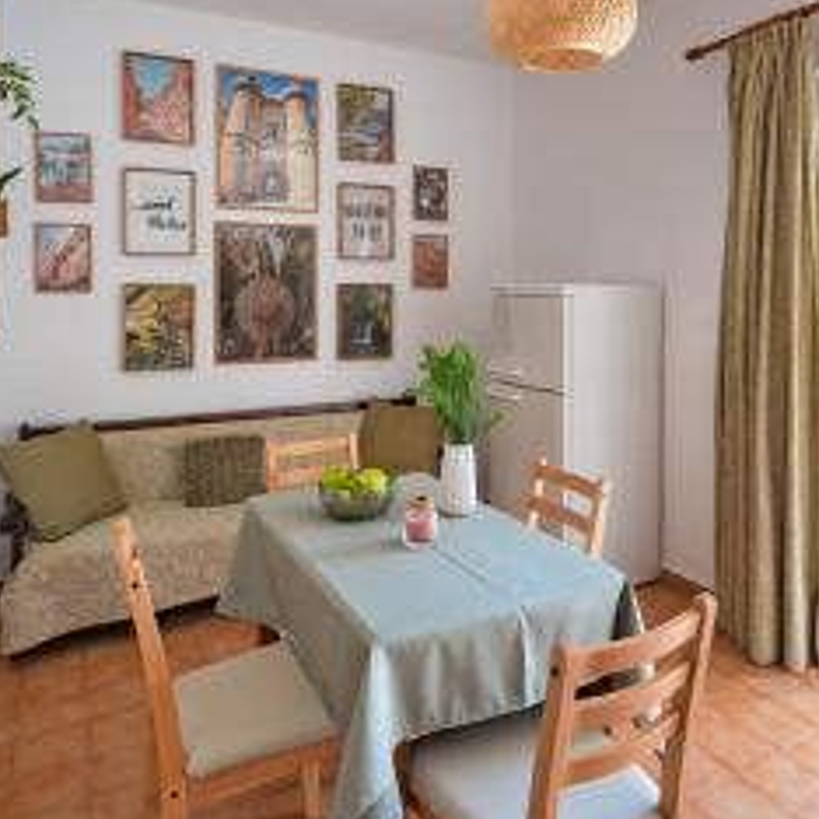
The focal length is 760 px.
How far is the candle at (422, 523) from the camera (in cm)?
199.8
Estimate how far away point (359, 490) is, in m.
2.190
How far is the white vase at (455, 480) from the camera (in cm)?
229.7
